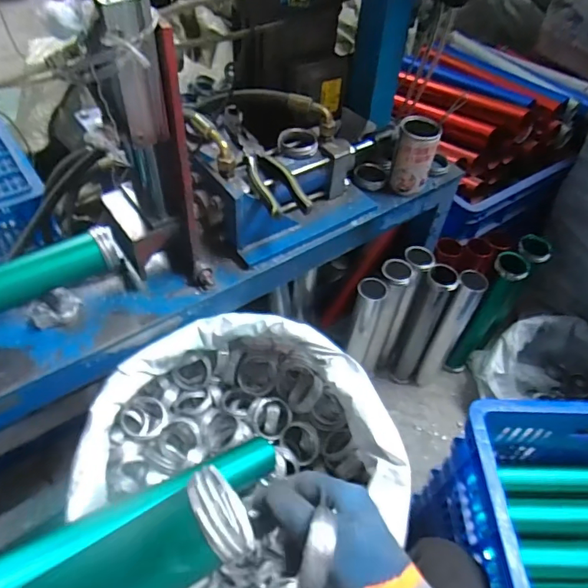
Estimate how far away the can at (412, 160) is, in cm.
77.7
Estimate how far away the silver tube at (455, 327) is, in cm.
99.6
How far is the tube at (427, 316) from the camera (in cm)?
100.9
